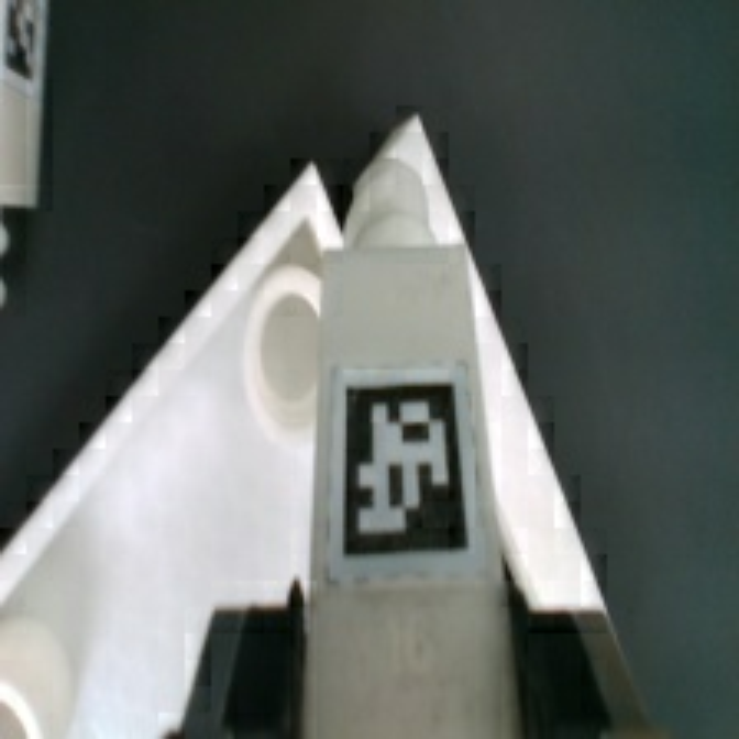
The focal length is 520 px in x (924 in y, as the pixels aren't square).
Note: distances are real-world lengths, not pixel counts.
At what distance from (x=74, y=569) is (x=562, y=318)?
19.3cm

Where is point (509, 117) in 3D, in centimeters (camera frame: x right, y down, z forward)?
(5.4, -5.5, 20.8)

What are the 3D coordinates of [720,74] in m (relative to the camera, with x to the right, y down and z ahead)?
(0.151, -0.071, 0.227)

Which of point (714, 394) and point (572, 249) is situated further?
point (714, 394)

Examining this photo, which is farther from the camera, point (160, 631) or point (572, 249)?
point (572, 249)

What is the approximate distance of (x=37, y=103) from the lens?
0.167m

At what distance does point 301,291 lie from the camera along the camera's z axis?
0.164 m

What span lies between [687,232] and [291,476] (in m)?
0.181

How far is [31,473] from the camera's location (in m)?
0.178

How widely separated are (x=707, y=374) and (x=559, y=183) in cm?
9.0

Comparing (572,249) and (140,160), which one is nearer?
(140,160)

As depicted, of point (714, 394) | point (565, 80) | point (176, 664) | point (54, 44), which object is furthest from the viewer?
point (714, 394)

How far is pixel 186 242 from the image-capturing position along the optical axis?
18.3cm

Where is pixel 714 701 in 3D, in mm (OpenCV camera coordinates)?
(166, 93, 255)

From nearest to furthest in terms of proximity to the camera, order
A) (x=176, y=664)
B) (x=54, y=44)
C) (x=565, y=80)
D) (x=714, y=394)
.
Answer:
1. (x=54, y=44)
2. (x=176, y=664)
3. (x=565, y=80)
4. (x=714, y=394)

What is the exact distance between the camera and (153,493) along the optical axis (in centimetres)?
18.4

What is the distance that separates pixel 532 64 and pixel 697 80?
7.8 cm

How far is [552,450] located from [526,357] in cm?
2.6

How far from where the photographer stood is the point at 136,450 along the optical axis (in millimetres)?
181

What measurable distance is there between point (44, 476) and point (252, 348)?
8.1 cm

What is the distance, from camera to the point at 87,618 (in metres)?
0.182

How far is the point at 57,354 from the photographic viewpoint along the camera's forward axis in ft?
0.581

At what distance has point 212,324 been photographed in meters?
0.158
